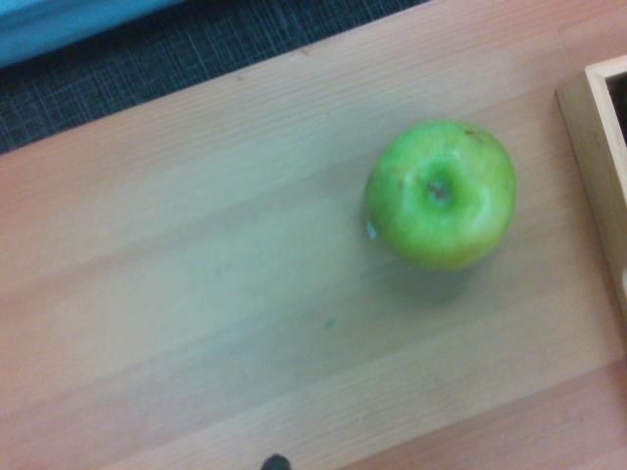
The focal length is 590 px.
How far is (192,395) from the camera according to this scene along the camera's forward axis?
0.933 ft

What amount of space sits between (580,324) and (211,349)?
0.18 meters

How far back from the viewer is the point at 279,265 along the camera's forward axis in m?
0.29

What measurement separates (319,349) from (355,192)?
0.259ft

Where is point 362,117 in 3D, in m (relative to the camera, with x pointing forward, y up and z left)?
(0.299, 0.060, -0.025)

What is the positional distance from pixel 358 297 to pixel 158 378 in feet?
0.34

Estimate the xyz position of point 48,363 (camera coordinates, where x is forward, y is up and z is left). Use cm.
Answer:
(28.4, -6.0, 12.5)

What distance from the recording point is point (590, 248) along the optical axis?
294 mm

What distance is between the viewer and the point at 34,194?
29.0 centimetres

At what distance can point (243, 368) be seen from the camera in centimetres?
28.6

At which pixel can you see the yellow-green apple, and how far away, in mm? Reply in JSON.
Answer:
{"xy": [441, 193], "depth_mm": 249}

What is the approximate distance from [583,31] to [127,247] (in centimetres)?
25.1

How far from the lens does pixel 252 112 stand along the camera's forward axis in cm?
29.5

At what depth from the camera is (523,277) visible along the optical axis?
11.53 inches

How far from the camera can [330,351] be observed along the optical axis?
288 mm

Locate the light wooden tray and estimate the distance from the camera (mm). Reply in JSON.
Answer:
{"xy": [600, 157], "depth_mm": 272}
